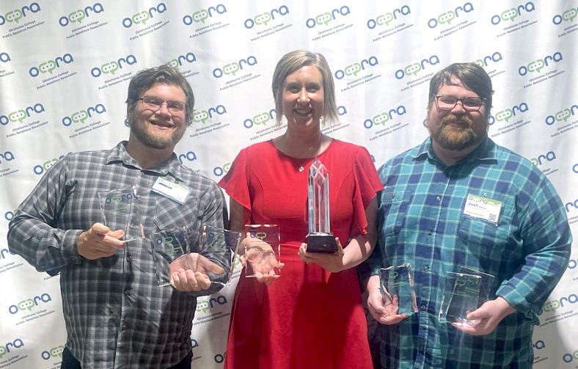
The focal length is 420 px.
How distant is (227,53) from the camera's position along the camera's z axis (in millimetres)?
2256

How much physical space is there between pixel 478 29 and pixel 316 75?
1067 mm

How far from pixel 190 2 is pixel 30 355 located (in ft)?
6.79

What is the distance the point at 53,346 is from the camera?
227 centimetres

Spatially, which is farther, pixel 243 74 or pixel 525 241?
pixel 243 74

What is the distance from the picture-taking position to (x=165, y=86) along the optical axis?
183cm

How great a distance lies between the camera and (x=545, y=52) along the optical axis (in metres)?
2.20

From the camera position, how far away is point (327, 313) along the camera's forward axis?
166 centimetres

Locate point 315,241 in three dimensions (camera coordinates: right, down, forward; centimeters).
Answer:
(9, 20, 148)

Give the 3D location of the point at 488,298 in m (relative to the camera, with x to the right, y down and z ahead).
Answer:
(0.74, 0.42, 1.58)

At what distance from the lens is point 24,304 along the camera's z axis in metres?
2.27

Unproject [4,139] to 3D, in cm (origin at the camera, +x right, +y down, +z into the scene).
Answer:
(-153, -24, 227)

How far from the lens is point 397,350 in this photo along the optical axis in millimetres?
1735

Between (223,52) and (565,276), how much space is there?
2127mm

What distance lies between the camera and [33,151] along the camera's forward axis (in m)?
2.28

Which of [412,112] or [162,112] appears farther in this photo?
[412,112]

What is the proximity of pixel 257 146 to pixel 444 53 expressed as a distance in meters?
1.17

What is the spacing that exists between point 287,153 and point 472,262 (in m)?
0.85

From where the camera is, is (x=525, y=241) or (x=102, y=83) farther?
(x=102, y=83)

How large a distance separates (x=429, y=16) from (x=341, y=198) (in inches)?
47.9

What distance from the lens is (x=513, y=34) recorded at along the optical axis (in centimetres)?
220
